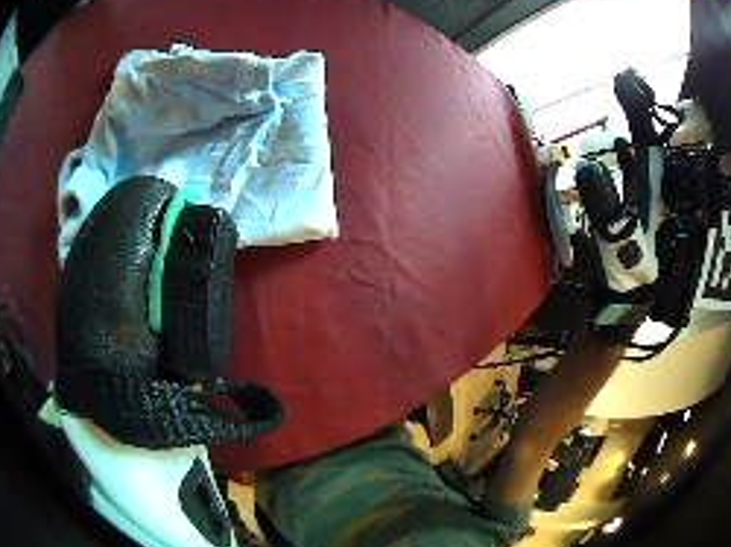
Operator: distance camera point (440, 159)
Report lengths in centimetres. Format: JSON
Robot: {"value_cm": 29.4}
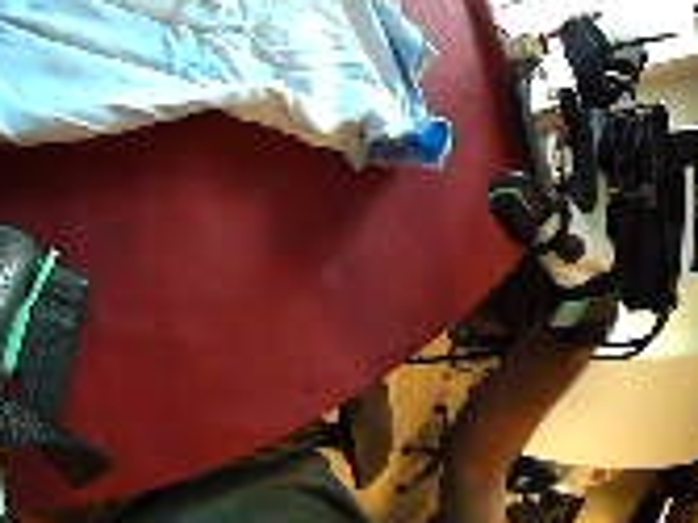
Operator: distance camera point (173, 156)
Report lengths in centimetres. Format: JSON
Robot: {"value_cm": 14.8}
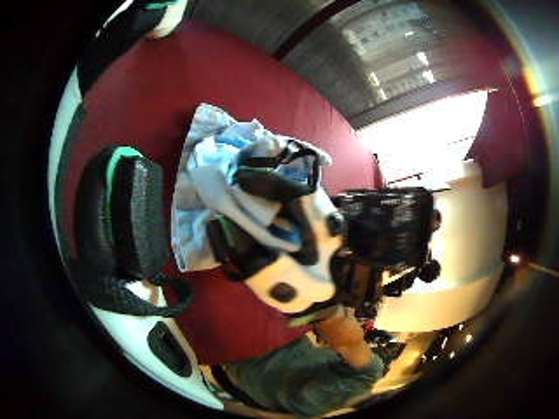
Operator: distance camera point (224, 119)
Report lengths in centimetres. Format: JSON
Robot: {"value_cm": 21.7}
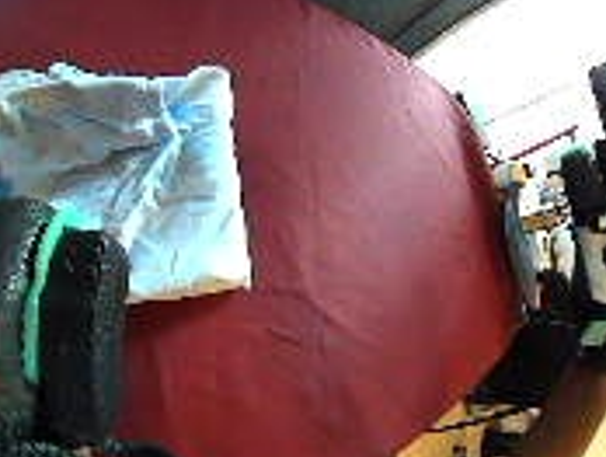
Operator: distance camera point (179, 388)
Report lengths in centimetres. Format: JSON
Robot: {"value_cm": 17.9}
